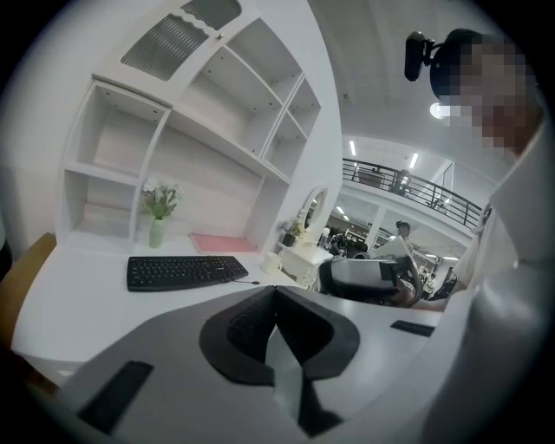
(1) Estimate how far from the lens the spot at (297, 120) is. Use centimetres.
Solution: 79.3cm
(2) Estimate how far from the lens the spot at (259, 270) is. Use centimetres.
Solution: 65.5cm
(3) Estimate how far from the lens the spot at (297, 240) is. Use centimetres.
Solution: 139.9cm
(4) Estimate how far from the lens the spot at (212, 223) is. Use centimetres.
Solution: 76.3cm
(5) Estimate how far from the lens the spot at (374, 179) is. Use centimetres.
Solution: 345.6cm
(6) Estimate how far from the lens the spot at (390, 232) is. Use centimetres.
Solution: 326.9cm
